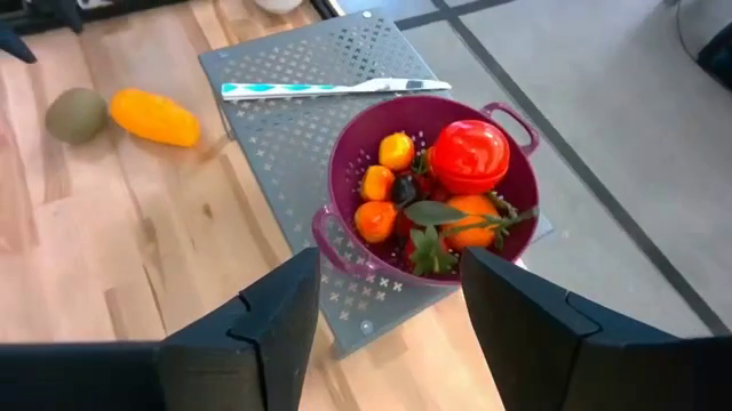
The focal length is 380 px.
When the gripper slides sideways to push the flat blue-patterned strip, which side of the gripper leads, right or left, from the camera's view?
=> Left.
If the gripper slid straight sideways into the flat blue-patterned strip, which side of the flat blue-patterned strip, as the camera sees it, would not take the hit, right or left?
=> Left.
